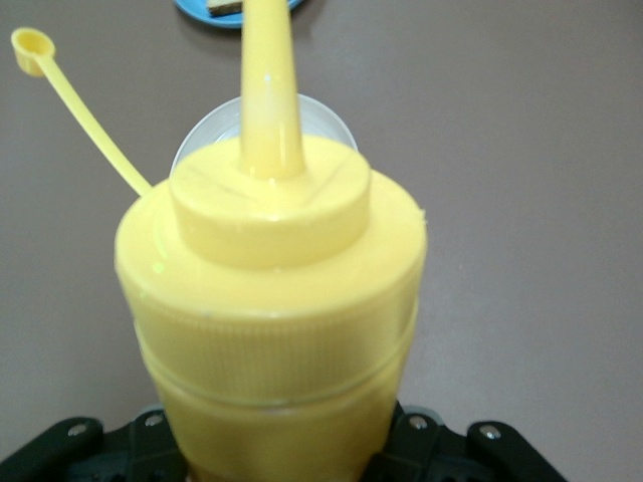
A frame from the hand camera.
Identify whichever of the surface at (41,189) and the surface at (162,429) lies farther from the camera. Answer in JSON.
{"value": "surface at (41,189)"}
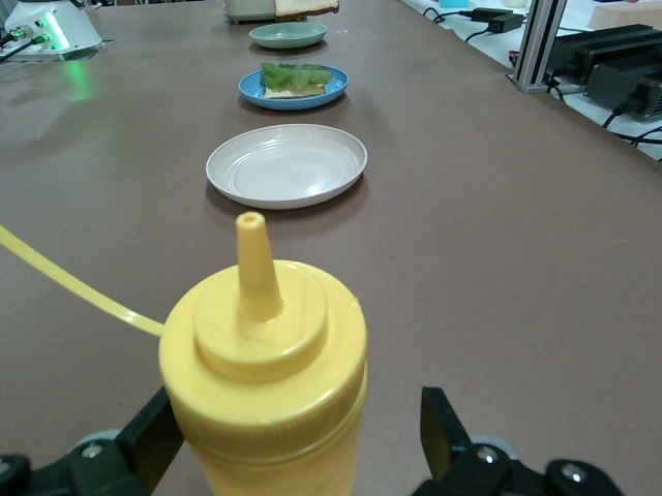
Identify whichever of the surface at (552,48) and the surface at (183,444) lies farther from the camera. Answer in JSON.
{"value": "surface at (552,48)"}
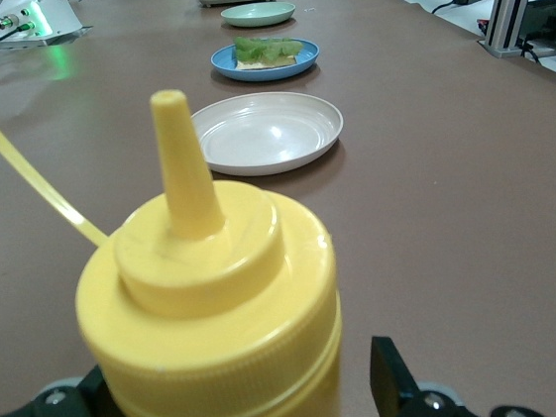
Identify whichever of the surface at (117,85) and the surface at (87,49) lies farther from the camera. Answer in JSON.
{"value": "surface at (87,49)"}
